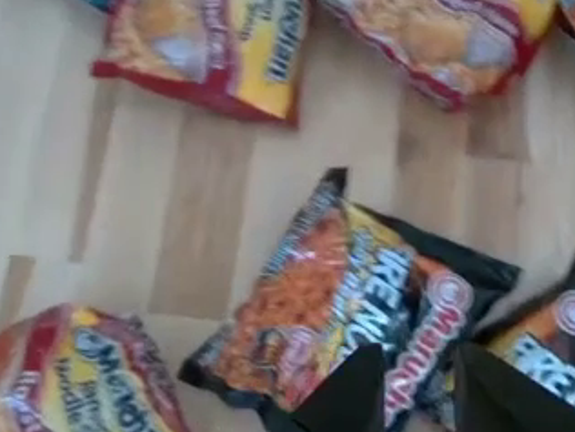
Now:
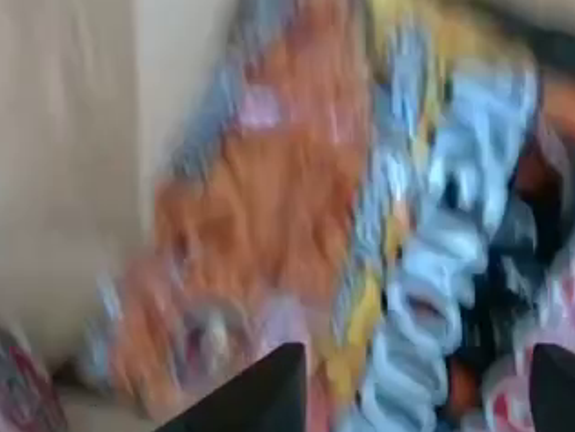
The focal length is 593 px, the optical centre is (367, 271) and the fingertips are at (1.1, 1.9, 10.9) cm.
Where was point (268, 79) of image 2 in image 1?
[306, 241]
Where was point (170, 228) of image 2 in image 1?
[259, 297]
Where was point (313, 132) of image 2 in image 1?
[322, 264]
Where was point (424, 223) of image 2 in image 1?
[364, 302]
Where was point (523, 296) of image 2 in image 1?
[403, 336]
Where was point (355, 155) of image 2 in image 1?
[337, 274]
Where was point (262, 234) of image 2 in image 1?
[297, 302]
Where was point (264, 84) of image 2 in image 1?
[305, 243]
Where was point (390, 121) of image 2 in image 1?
[352, 262]
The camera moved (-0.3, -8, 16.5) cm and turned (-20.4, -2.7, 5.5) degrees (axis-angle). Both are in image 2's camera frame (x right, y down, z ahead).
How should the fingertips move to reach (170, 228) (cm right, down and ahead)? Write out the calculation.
In image 1: (259, 297)
Lens distortion: small
Without the rotation = (259, 297) rotated by (20.4, 2.7, -5.5) degrees = (276, 90)
Parallax in y = 90 - 228 = -138 px
Pixels from centre = 90 - 271 = -181 px
Depth = (focal length × move down - pixels from centre × move ahead) / parallax = (593 × (-8) - (-181) × 16.5) / (-138) = (-4744 - (-2986.5)) / (-138) = -1757.5 / (-138) = 12.7 cm
Right of the camera = (x - centre x) × depth / focal length = (170 - 367) × 12.7 / 593 = -4.2 cm
Down from the camera = (y - centre y) × depth / focal length = (228 - 271) × 12.7 / 593 = -0.9 cm
Offset = (right, down, depth) - fingertips = (-4.2, -0.9, 12.7) - (1.1, 1.9, 10.9) = (-5.3, -2.8, 1.8) cm
Would closing now pinch that exact spot? no
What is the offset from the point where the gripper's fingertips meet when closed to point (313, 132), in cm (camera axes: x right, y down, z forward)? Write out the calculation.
In image 1: (322, 264)
Lens distortion: small
Without the rotation = (322, 264) rotated by (20.4, 2.7, -5.5) degrees = (337, 47)
Parallax in y = 47 - 132 = -85 px
Pixels from centre = 47 - 271 = -224 px
Depth = (focal length × move down - pixels from centre × move ahead) / parallax = (593 × (-8) - (-224) × 16.5) / (-85) = (-4744 - (-3696)) / (-85) = -1048 / (-85) = 12.3 cm
Right of the camera = (x - centre x) × depth / focal length = (313 - 367) × 12.3 / 593 = -1.1 cm
Down from the camera = (y - centre y) × depth / focal length = (132 - 271) × 12.3 / 593 = -2.9 cm
Offset = (right, down, depth) - fingertips = (-1.1, -2.9, 12.3) - (1.1, 1.9, 10.9) = (-2.2, -4.8, 1.4) cm
Would closing now pinch that exact spot? no
